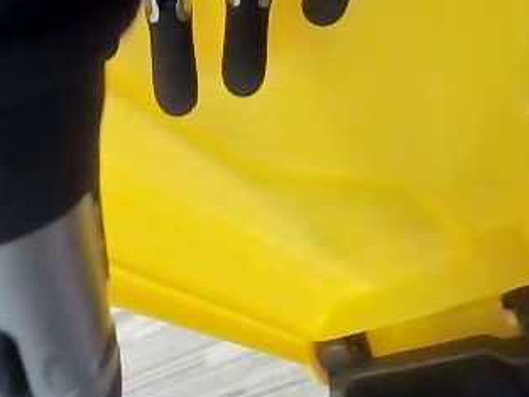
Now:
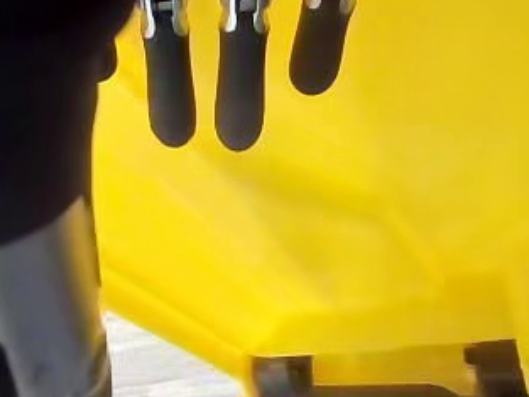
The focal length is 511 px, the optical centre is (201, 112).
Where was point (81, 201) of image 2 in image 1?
on the gripper
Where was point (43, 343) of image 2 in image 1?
on the gripper
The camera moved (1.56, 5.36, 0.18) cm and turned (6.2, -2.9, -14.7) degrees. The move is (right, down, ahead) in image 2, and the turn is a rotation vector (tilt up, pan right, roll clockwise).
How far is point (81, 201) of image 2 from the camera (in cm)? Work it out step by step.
In image 1: it moves with the camera, so can't triangulate
Depth ≈ 6.5 cm
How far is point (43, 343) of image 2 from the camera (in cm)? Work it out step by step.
In image 1: it moves with the camera, so can't triangulate
Depth ≈ 6.7 cm
